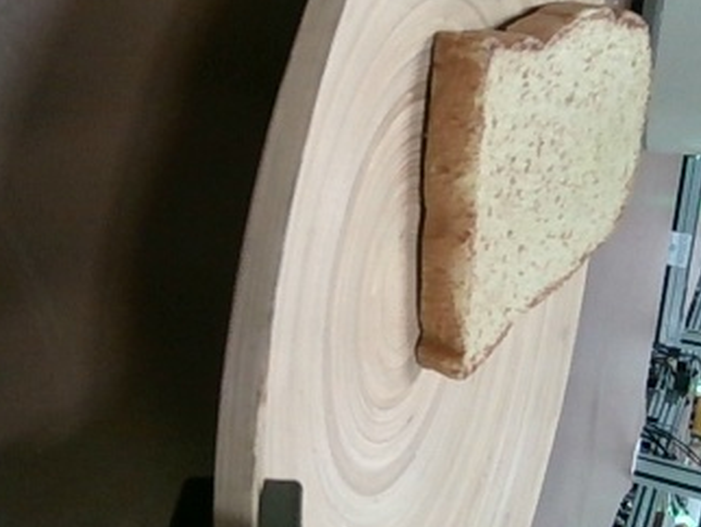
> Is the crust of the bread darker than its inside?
Yes, the crust is a darker brown than the pale inside.
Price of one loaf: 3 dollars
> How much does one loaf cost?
One loaf costs 3 dollars.
> What's the distance to the toast located at [525, 179] from the camera position? Answer in a sentence.
The scene depth at the toast located at [525, 179] is 11.3 inches.
> Measure how far the point at [671, 116] and the point at [360, 305] are from each other. Answer in a sentence.
In the real scene, the point at [671, 116] and the point at [360, 305] are separated by 21.5 inches, point to point.
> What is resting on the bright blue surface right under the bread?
The surface under the bread is pale wood colored, not bright blue, and the bread is resting on it.
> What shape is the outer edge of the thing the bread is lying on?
Its outer edge is curved, like part of a circle or oval.
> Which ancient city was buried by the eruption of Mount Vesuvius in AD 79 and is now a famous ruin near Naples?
Pompeii
